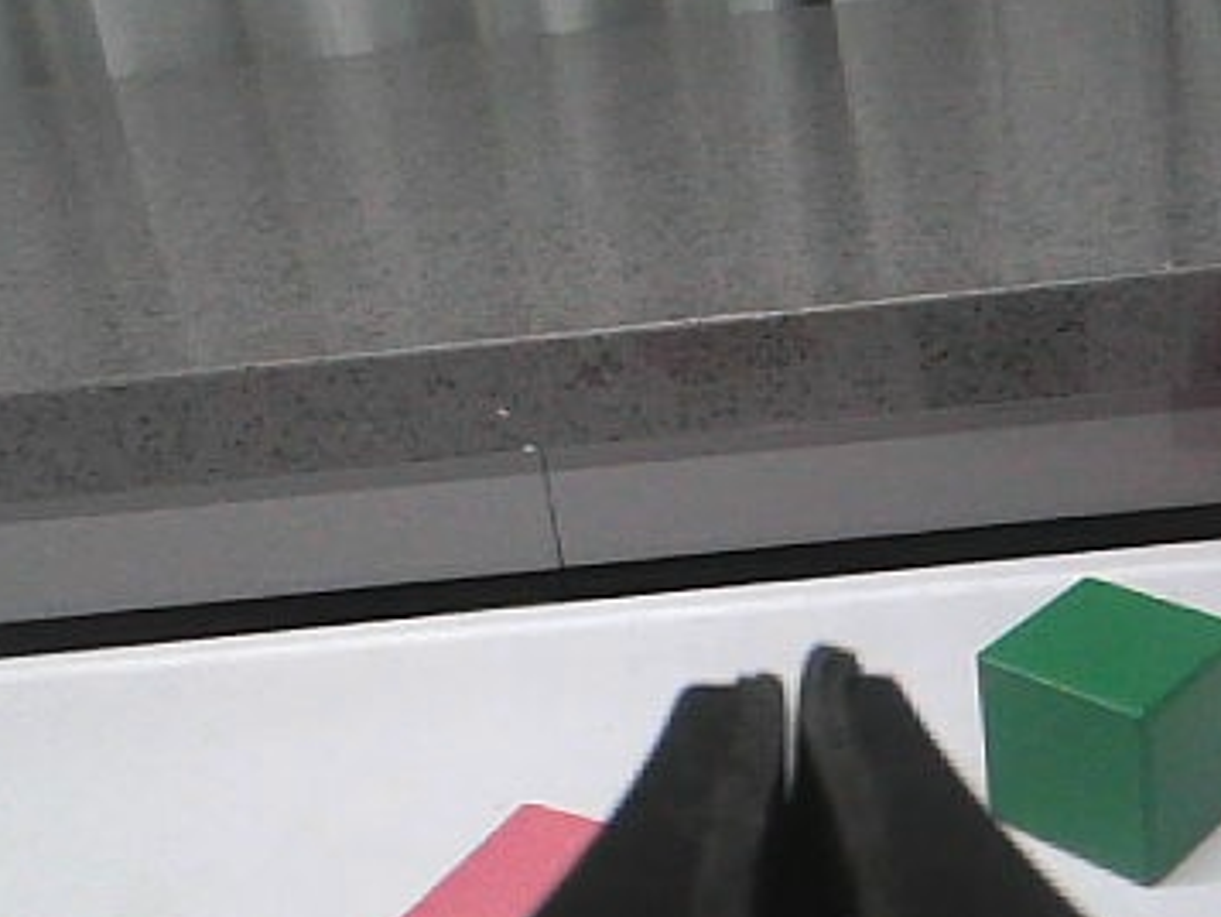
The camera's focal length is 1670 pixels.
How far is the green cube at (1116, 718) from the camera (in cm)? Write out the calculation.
True size ~ 7.2 cm
Opposite edges: (1116, 586), (1116, 874)
Apparent size = 874 - 586 = 288 px
Distance from the camera = focal length * true size / apparent size = 1670 * 7.2 / 288 = 41.8 cm
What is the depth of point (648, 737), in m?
0.490
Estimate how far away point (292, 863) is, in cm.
45.4
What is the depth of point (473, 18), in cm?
118.0
